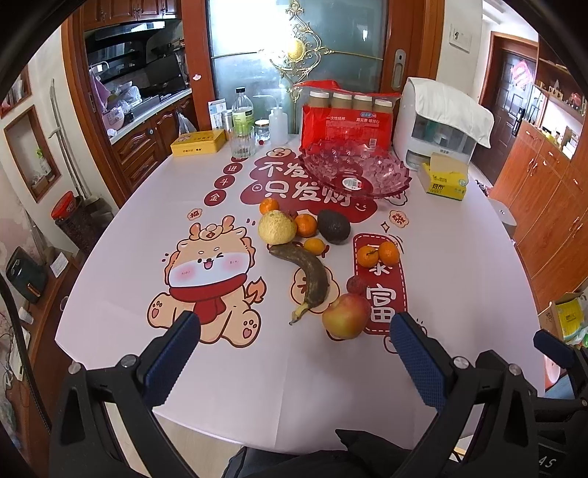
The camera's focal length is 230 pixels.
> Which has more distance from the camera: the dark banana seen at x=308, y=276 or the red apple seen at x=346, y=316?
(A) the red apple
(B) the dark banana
(B) the dark banana
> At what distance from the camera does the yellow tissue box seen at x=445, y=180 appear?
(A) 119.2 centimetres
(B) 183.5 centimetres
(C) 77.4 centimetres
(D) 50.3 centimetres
(D) 50.3 centimetres
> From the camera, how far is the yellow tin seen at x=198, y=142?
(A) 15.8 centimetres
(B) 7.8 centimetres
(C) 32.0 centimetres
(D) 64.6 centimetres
(D) 64.6 centimetres
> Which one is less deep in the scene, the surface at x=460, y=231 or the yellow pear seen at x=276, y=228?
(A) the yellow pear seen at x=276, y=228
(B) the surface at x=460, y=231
(A) the yellow pear seen at x=276, y=228
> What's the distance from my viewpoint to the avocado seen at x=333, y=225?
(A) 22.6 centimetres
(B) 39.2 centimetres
(B) 39.2 centimetres
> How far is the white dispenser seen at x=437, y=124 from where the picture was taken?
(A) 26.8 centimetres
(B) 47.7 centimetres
(B) 47.7 centimetres
